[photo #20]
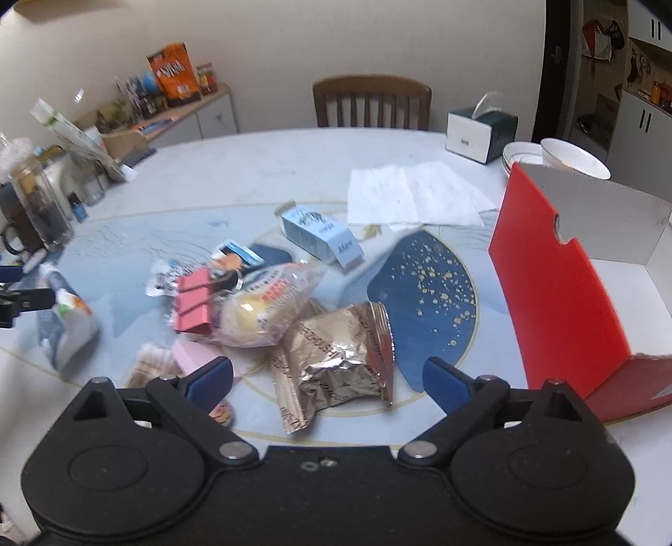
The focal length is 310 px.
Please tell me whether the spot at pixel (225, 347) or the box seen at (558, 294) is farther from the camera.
spot at pixel (225, 347)
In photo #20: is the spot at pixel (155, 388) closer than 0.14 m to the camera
Yes.
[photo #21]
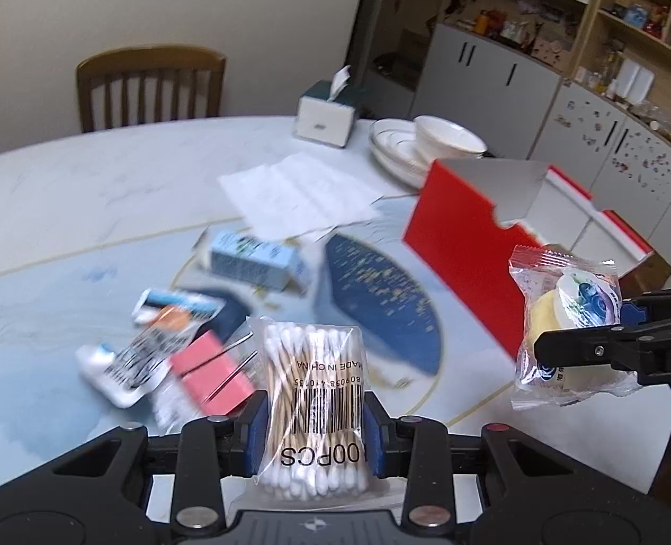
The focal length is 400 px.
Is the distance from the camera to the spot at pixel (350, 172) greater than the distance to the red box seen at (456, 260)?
Yes.
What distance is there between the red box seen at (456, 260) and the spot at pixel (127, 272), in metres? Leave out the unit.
0.322
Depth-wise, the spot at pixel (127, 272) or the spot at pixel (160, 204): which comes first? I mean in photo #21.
spot at pixel (127, 272)
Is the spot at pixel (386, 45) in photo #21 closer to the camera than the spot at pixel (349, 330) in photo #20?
No.
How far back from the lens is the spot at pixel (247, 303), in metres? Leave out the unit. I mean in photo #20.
0.213
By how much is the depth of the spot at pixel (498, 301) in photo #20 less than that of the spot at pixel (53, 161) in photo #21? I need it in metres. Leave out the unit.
0.182
